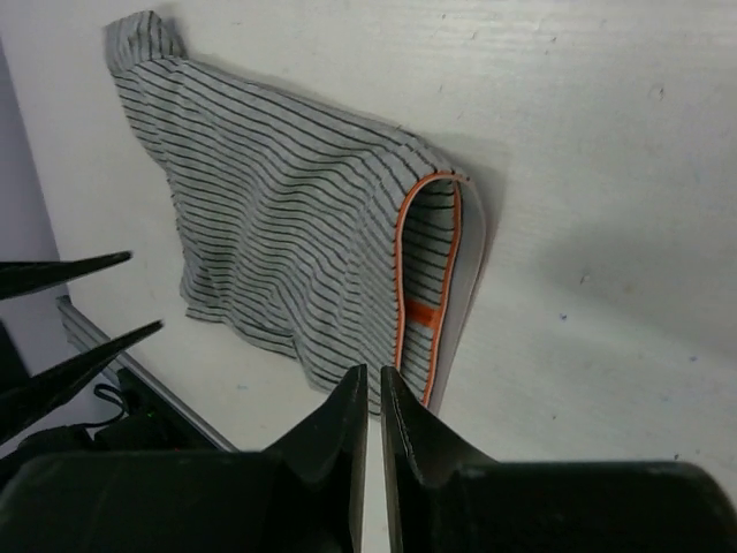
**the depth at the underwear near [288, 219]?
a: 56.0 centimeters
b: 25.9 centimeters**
b

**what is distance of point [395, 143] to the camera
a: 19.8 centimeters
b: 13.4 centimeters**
a

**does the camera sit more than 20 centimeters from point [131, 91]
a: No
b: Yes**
b

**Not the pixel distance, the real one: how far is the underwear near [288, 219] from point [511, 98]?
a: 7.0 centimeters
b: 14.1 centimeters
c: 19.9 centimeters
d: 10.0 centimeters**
b

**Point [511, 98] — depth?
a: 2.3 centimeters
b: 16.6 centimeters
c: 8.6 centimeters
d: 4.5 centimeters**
b

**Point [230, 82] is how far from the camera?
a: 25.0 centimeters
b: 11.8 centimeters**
a

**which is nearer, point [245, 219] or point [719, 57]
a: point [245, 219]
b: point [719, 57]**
b

